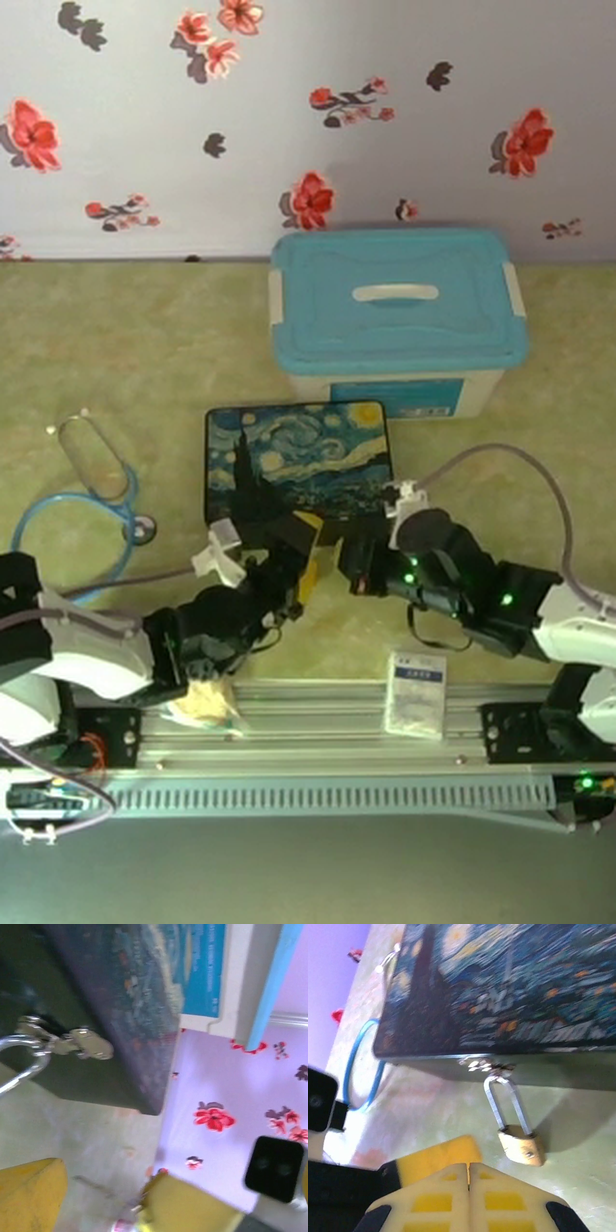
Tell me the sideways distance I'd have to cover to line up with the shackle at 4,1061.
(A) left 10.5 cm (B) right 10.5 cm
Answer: (A)
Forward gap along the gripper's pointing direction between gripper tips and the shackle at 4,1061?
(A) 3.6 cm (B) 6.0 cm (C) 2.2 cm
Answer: (B)
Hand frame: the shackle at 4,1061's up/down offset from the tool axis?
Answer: Up 1.0 cm
